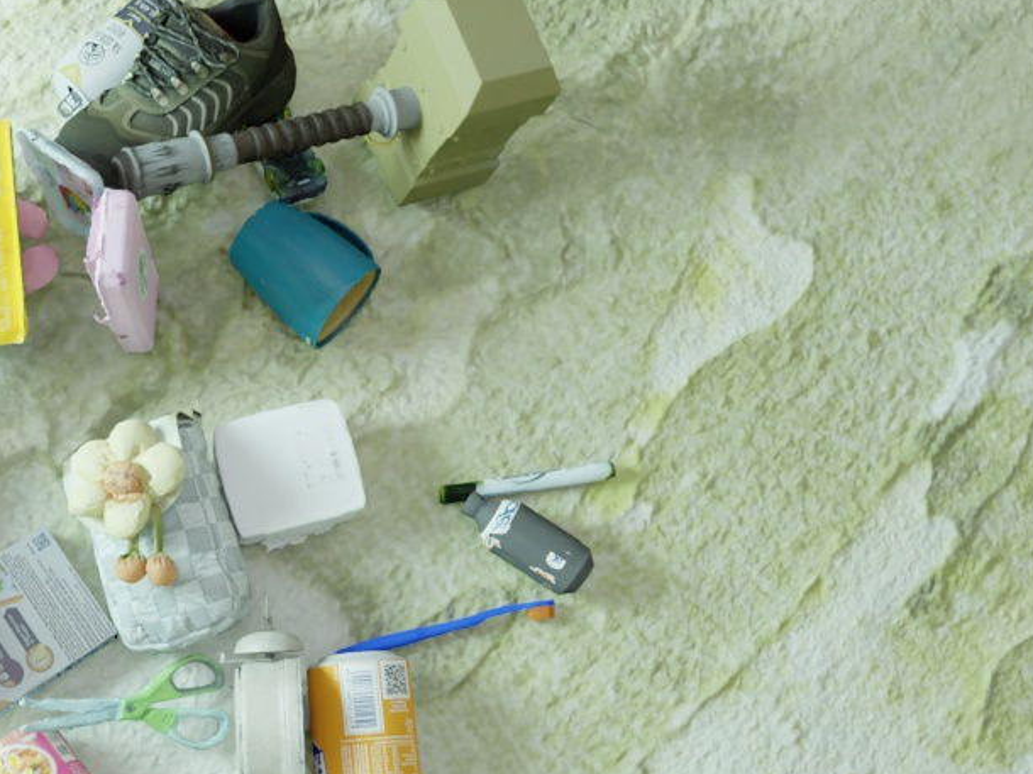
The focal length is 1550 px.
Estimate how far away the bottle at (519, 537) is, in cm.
123.1
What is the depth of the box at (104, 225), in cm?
116.9
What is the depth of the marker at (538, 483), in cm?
125.8
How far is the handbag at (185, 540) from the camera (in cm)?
115.9
